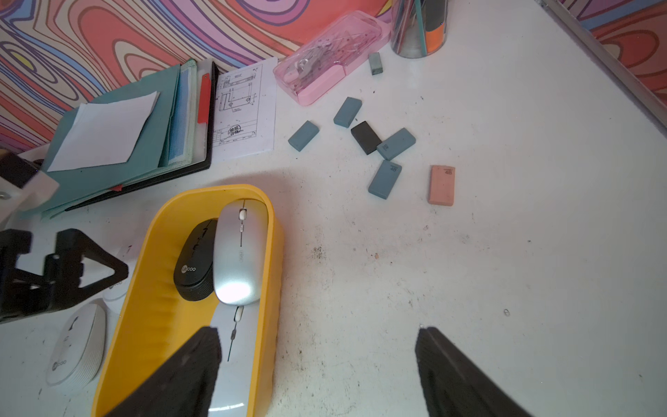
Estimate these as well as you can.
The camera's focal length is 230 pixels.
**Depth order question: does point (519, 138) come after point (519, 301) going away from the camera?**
yes

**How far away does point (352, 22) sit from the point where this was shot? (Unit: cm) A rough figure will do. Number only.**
42

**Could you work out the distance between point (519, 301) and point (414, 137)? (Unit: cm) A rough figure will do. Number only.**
21

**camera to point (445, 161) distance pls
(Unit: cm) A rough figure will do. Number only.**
30

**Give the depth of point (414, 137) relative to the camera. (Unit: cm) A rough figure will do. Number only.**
32

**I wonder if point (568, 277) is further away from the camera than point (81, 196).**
no

